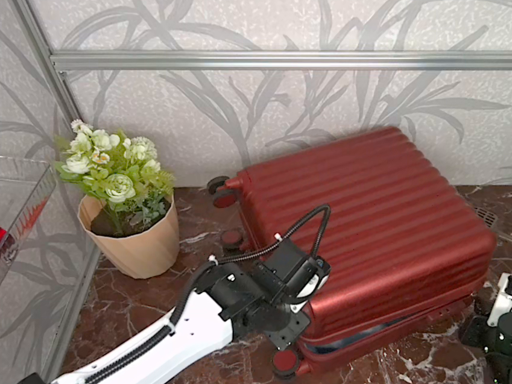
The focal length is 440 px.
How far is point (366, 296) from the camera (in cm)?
78.0
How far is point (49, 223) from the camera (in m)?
1.001
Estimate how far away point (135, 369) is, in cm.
44.7
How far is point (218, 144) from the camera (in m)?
1.162
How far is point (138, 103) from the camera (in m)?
1.065
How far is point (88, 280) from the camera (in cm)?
108.4
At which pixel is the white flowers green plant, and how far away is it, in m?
(135, 188), 0.870 m
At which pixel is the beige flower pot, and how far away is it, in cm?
(139, 240), 91.2 cm
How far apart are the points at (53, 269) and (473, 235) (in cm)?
90.6
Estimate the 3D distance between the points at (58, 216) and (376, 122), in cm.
79.8
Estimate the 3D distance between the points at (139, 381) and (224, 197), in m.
0.544
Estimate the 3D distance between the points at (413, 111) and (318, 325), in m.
0.610
